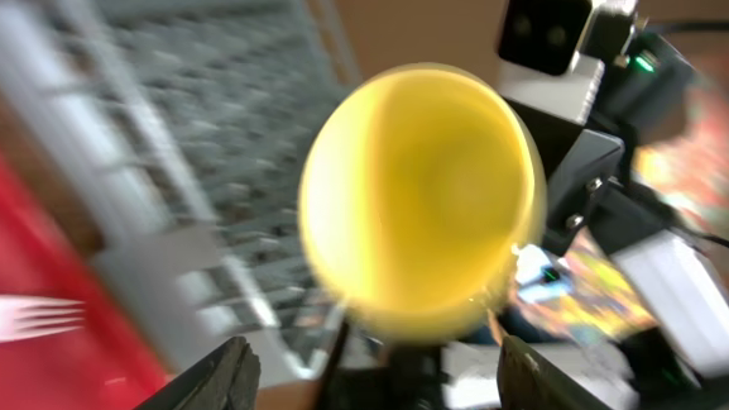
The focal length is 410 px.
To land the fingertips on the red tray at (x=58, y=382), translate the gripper 19.7 cm to the left, 13.2 cm down and 10.7 cm forward.
